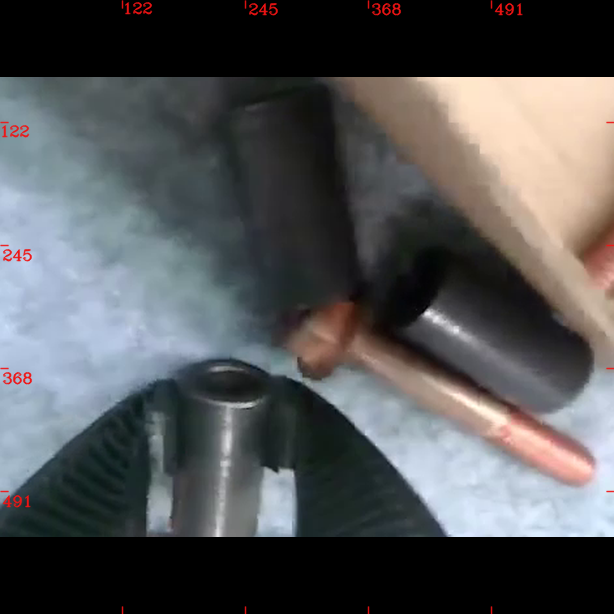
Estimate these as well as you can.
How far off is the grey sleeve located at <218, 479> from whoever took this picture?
about 11.4cm
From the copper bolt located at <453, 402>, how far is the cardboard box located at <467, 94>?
about 6.4cm
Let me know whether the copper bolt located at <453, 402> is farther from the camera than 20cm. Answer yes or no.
no
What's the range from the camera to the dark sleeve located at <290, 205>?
about 11.2cm
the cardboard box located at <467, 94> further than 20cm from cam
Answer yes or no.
no
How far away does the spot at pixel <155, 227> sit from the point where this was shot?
about 11.1cm
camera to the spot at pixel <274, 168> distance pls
about 10.9cm
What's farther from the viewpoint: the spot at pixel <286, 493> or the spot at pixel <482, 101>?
the spot at pixel <286, 493>
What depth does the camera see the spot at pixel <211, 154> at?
about 10.8cm
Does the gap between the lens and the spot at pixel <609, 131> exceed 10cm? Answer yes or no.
yes
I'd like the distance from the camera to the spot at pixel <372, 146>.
about 11.9cm
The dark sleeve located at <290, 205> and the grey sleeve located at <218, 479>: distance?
about 5.4cm
